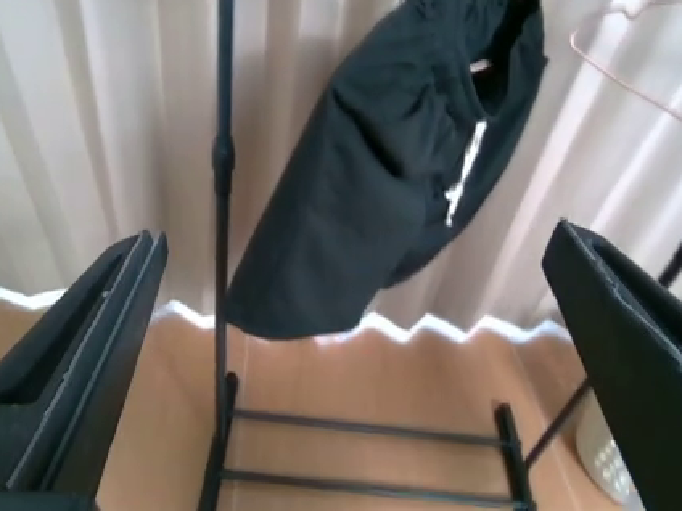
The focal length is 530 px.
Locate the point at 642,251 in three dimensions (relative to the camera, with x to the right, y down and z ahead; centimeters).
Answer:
(83.7, -1.1, 150.2)

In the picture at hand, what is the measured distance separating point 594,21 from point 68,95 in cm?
108.5

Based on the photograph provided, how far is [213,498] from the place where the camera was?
3.926ft

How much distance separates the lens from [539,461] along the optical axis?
1.401 metres

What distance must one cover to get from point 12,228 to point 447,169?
3.774ft

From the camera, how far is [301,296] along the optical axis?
2.306ft

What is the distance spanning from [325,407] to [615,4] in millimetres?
1141

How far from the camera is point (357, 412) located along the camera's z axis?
1443mm

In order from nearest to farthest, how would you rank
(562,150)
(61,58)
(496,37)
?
1. (496,37)
2. (61,58)
3. (562,150)

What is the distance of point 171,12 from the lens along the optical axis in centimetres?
100.1

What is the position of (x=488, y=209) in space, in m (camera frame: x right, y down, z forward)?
(0.379, -0.119, 1.386)

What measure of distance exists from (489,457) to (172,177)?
3.526 ft

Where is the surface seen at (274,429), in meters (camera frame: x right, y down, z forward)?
(-0.174, 0.455, 1.363)

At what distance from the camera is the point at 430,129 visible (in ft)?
2.148

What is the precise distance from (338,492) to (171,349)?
624 millimetres

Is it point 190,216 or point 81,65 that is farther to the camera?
point 190,216

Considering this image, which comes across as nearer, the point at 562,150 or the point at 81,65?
the point at 81,65

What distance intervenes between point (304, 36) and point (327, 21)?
0.051 m

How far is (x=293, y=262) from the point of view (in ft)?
2.169

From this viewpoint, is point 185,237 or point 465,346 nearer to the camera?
point 185,237

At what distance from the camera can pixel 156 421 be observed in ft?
4.352

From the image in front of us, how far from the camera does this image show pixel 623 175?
4.330 feet

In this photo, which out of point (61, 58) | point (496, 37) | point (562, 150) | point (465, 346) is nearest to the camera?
point (496, 37)
